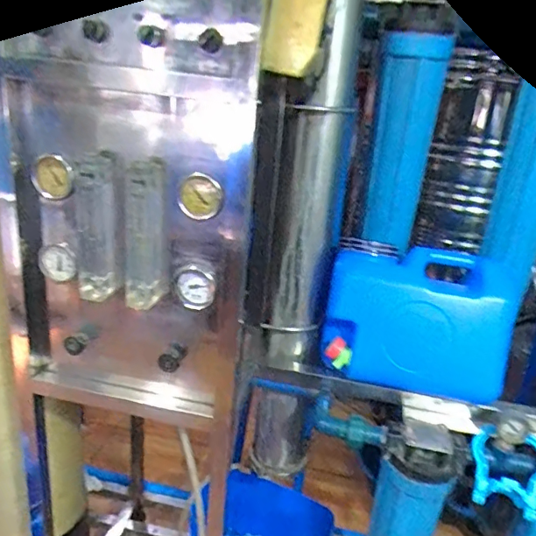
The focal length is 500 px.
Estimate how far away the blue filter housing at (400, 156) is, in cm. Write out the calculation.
Endpoints: (420, 33), (372, 242)
Physical span ≈ 40.0 cm
Span in the image = √((420 - 372)² + (242 - 33)²) = 214 px
Depth = focal length × physical span / span in the image = 500 × 40.0 / 214 = 93.5 cm
